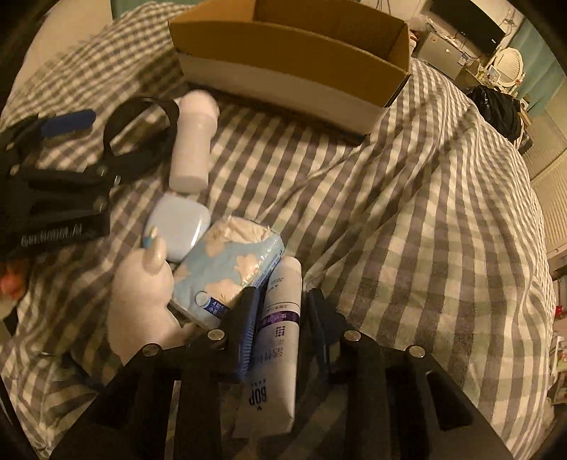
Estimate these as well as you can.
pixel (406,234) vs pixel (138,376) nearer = pixel (138,376)
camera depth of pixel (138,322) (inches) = 3.4
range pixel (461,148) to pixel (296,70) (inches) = 7.4
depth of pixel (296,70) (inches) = 5.5
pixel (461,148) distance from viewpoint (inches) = 6.5
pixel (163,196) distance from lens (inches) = 6.0
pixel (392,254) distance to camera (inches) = 4.1
